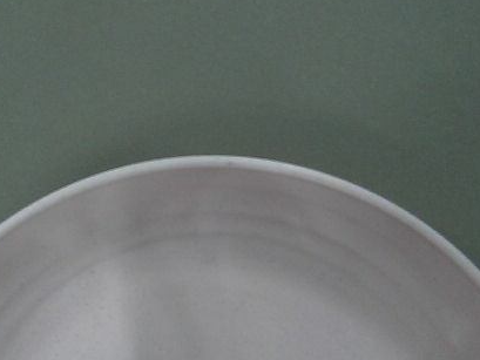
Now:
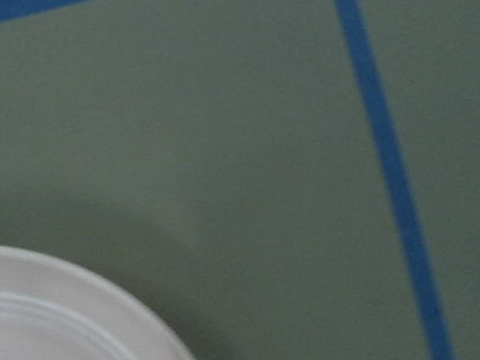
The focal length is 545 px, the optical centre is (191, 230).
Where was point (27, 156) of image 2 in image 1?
[211, 93]
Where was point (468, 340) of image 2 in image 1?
out of view
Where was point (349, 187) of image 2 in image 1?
out of view
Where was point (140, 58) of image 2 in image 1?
out of view
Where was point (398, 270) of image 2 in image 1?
out of view
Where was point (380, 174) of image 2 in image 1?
out of view
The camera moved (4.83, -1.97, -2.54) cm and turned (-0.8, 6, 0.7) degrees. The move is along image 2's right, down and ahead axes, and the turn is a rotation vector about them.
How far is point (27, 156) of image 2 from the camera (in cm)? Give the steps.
Match in image 1: (211, 93)
Lens distortion: small
Corrected for the turn = (211, 93) rotated by (0.8, -6, -0.7) degrees = (152, 85)
Shift in x = 152 - 27 = 125 px
Pixels from centre = 152 - 191 = -39 px
Depth = (focal length * move right - pixels from centre * move ahead) / shift = (545 * 4.83 - (-39) * (-2.54)) / 125 = (2632.35 - 99.06) / 125 = 2533.29 / 125 = 20.3 cm
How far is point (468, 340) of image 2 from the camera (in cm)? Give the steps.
Match in image 1: out of view, so can't triangulate
Depth: about 21.9 cm
